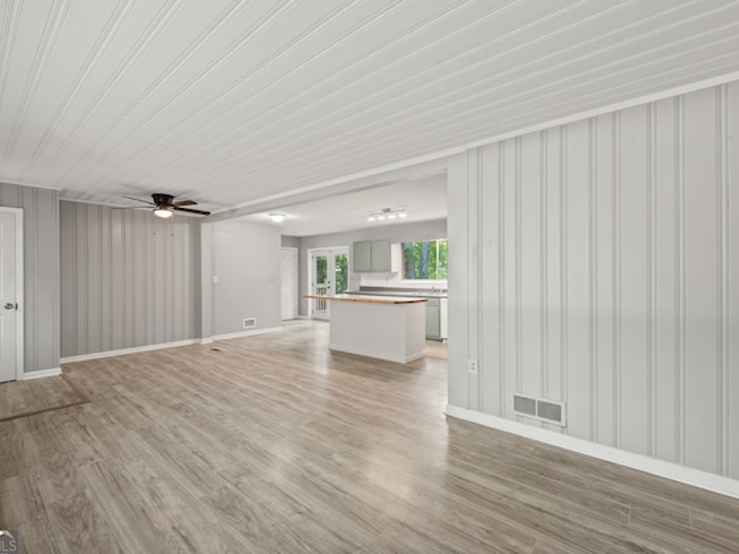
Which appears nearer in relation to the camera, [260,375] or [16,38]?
[16,38]

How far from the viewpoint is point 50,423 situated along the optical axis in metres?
2.94

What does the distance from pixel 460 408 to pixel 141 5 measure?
3.47 meters

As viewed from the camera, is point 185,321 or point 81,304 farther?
point 185,321

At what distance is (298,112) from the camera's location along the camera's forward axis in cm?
246

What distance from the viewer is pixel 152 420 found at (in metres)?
3.02

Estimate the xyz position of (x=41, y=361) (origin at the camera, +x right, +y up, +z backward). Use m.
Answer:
(-4.34, -1.12, -4.36)

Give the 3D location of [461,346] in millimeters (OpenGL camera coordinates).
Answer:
(840, -645, -3213)

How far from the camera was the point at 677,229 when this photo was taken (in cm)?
230

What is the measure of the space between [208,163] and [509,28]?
9.95 feet

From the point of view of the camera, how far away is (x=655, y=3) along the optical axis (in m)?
1.52

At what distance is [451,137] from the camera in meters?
2.97

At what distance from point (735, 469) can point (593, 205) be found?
1798 millimetres

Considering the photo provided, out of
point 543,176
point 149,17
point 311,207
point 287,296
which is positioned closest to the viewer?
point 149,17

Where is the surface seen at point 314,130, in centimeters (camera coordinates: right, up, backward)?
(-46, 118, -277)

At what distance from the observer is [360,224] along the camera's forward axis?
811 cm

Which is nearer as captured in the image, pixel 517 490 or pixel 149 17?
pixel 149 17

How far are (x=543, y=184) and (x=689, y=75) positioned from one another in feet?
3.17

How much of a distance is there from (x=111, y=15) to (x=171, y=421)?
296 cm

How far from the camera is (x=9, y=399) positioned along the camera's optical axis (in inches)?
138

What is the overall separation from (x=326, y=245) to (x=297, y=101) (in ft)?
24.3

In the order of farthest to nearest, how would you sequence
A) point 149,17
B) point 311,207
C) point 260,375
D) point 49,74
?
point 311,207, point 260,375, point 49,74, point 149,17

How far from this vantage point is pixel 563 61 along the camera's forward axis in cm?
191
